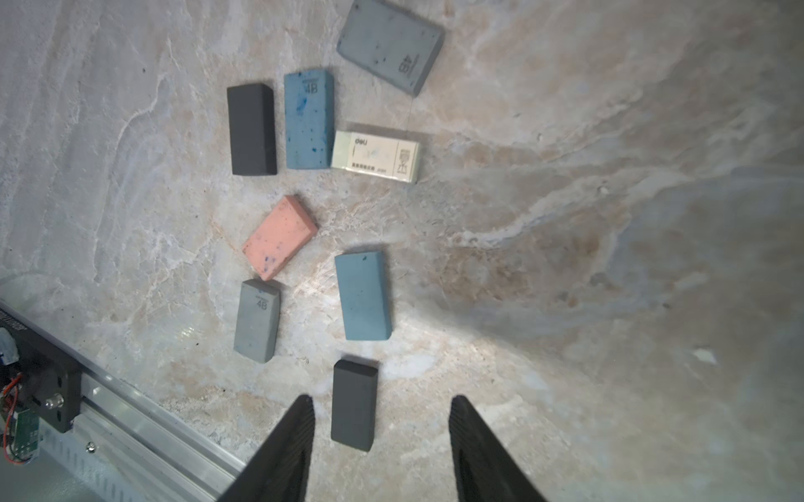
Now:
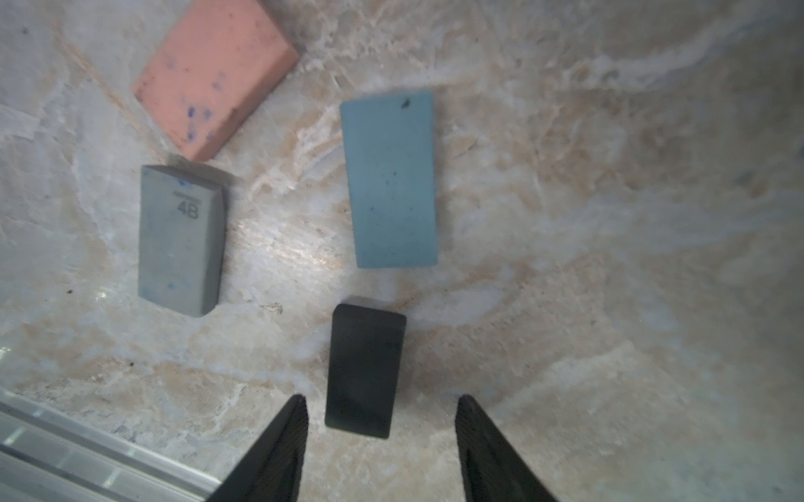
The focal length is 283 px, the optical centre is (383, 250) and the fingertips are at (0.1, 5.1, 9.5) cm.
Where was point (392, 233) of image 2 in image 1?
[362, 322]
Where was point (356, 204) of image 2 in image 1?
[343, 306]
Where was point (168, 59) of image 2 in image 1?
[258, 236]
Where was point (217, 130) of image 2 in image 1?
[277, 266]
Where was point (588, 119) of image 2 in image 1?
[466, 261]
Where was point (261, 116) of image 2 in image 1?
[300, 256]
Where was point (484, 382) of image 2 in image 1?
[430, 418]
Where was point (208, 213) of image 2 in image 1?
[271, 307]
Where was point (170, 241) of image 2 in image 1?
[252, 320]
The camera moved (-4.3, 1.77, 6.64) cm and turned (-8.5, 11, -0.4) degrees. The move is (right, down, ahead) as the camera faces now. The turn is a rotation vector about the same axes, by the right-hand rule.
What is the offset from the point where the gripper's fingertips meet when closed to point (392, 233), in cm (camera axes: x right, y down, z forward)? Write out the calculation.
In image 1: (362, 322)
Lens distortion: small
Without the rotation = (362, 322) rotated by (8.5, -11, 0.4) degrees = (307, 280)
Parallax in x = 307 - 392 = -85 px
Pixels from centre = 307 - 383 = -76 px
Depth = (focal length * move right - pixels from centre * move ahead) / parallax = (283 * (-4.3) - (-76) * 6.64) / (-85) = (-1216.9 - (-504.64)) / (-85) = -712.26 / (-85) = 8.4 cm
Right of the camera = (x - centre x) * depth / focal length = (392 - 383) * 8.4 / 283 = 0.3 cm
Down from the camera = (y - centre y) * depth / focal length = (233 - 250) * 8.4 / 283 = -0.5 cm
From the fingertips = (right, down, depth) - fingertips = (0.3, -0.5, 8.4) - (0.1, 5.1, 9.5) = (0.2, -5.6, -1.1) cm
Between the fingers? no
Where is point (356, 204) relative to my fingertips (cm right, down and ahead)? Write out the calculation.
In image 1: (343, 306)
Lens distortion: small
Without the rotation = (343, 306) rotated by (8.5, -11, 0.4) degrees = (286, 264)
Parallax in x = 286 - 356 = -70 px
Pixels from centre = 286 - 383 = -97 px
Depth = (focal length * move right - pixels from centre * move ahead) / parallax = (283 * (-4.3) - (-97) * 6.64) / (-70) = (-1216.9 - (-644.08)) / (-70) = -572.82 / (-70) = 8.2 cm
Right of the camera = (x - centre x) * depth / focal length = (356 - 383) * 8.2 / 283 = -0.8 cm
Down from the camera = (y - centre y) * depth / focal length = (204 - 250) * 8.2 / 283 = -1.3 cm
From the fingertips = (right, down, depth) - fingertips = (-0.8, -1.3, 8.2) - (0.1, 5.1, 9.5) = (-0.9, -6.4, -1.3) cm
Between the fingers? no
